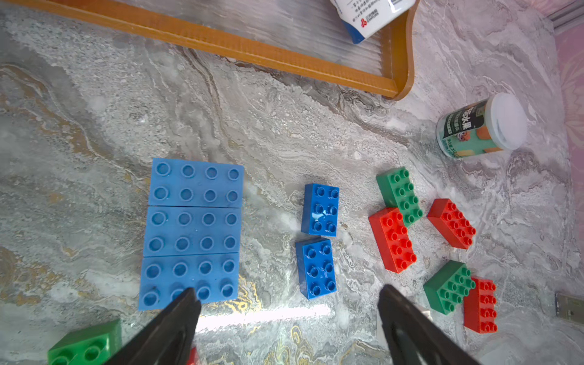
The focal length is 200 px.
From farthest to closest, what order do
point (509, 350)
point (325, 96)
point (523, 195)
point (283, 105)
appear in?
point (523, 195) > point (509, 350) > point (325, 96) > point (283, 105)

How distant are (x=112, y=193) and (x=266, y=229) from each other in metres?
0.131

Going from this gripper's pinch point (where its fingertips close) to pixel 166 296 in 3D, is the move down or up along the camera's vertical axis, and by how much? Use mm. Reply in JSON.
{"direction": "down", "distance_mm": 23}

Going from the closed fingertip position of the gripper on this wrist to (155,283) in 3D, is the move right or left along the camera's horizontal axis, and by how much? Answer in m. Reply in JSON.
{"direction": "left", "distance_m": 0.089}

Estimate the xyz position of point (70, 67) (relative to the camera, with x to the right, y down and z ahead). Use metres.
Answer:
(-0.176, -0.084, 0.164)

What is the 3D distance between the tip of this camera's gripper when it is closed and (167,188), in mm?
109

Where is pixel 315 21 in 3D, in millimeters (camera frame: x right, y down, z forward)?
(31, -180, 249)

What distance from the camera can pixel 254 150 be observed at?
209 mm

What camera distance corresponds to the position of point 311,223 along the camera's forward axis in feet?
0.662

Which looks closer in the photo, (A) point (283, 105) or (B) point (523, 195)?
(A) point (283, 105)

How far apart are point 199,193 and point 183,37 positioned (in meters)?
0.126

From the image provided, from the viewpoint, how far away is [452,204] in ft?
0.883

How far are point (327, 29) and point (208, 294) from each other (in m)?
0.291

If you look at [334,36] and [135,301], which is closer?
[135,301]

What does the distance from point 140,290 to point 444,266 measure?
0.347 metres

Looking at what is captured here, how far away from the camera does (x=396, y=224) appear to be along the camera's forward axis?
240 millimetres

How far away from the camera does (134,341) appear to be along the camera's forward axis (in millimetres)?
64

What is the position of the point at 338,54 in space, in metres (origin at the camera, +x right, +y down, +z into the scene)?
(0.060, -0.143, 0.251)

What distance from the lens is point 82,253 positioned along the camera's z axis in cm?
15.5

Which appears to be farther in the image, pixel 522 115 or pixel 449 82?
pixel 449 82

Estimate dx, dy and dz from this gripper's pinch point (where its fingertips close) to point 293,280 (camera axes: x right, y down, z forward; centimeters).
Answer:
(0.4, 4.7, 11.4)

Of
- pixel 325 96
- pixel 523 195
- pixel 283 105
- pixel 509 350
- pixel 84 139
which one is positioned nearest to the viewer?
pixel 84 139

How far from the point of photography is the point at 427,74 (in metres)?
0.315

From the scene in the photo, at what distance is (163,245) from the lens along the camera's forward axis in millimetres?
137

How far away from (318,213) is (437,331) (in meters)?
0.137

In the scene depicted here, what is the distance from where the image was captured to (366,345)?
0.231m

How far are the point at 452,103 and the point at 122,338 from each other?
0.487m
